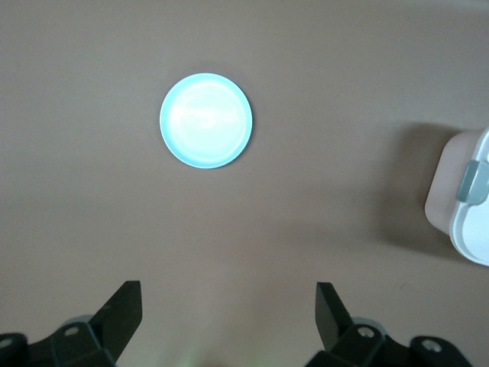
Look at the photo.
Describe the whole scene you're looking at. I'm looking at a plain grey-beige surface with a bright, pale disc-like object on it. A white container with a bluish-grey clip is cut off by the right edge and casts a shadow to its left. The black fingers of my gripper reach in from the bottom corners.
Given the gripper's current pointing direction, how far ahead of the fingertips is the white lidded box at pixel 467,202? Still 27.9 cm.
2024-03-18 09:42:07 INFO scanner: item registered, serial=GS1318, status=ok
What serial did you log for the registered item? GS1318
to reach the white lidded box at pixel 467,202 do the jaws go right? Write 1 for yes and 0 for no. 1
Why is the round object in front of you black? It isn't black; it's whitish with a pale blue-green rim.
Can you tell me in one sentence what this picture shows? It shows a pale round object and part of a white container with a clip on a plain greyish surface, with my two dark gripper fingers at the bottom.
